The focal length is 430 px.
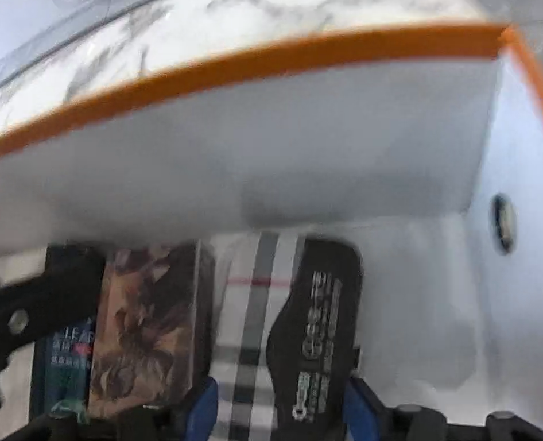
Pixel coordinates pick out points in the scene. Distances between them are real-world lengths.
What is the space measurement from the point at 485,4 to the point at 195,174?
3.416 feet

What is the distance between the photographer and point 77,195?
7.32 inches

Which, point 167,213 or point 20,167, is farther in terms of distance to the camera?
point 167,213

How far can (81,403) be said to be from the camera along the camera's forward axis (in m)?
0.184

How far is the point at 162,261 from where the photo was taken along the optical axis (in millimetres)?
209

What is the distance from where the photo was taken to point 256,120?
0.149m

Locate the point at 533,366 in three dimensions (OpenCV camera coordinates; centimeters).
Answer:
(9.0, 4.7, 12.1)

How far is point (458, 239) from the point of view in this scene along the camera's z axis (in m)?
0.196

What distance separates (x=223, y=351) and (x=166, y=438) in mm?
98

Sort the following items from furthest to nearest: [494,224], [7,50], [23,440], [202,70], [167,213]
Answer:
[7,50], [167,213], [494,224], [202,70], [23,440]

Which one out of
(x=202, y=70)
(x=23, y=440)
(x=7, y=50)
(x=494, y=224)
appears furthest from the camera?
(x=7, y=50)

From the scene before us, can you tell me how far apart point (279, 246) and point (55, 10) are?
1.685m

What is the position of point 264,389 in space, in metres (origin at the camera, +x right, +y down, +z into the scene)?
(-0.003, 0.069, 0.167)

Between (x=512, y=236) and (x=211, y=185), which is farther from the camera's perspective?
(x=211, y=185)

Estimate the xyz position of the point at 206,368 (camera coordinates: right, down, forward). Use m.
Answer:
(-0.030, 0.067, 0.186)

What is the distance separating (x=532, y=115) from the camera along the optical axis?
0.337 feet

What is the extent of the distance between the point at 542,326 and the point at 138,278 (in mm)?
180

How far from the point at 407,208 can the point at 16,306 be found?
0.168m

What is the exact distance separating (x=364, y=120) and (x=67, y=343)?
173 mm

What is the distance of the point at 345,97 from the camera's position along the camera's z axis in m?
0.138

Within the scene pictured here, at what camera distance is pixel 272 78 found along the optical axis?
5.20 inches

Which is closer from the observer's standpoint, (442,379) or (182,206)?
(442,379)

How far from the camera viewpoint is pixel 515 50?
105 millimetres
